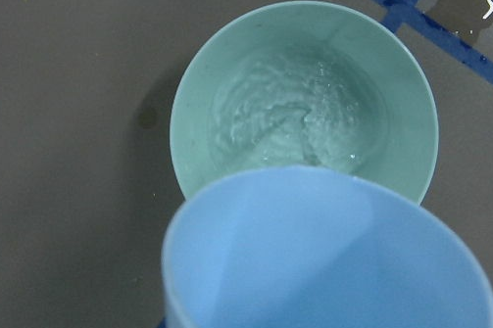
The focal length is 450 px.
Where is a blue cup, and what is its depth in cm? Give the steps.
Position in the image: (365, 237)
Opposite edges: (163, 250), (469, 250)
Apparent span = 469 - 163 = 306 px
Real span ~ 10.0 cm
Distance = focal length * real span / apparent span = 450 * 10.0 / 306 = 14.7 cm
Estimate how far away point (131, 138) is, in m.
0.252
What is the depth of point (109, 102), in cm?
25.3
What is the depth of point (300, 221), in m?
0.155
